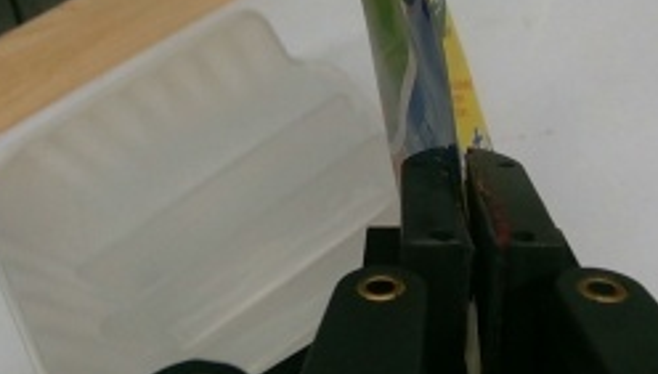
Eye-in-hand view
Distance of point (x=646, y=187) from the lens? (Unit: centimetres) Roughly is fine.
Roughly 26cm.
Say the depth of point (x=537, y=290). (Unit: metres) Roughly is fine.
It's about 0.08m away.
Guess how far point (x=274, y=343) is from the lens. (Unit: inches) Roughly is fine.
Estimated at 10in.
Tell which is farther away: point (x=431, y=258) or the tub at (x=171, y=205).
The tub at (x=171, y=205).
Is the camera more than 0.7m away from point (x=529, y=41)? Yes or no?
No
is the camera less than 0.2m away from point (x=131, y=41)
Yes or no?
No
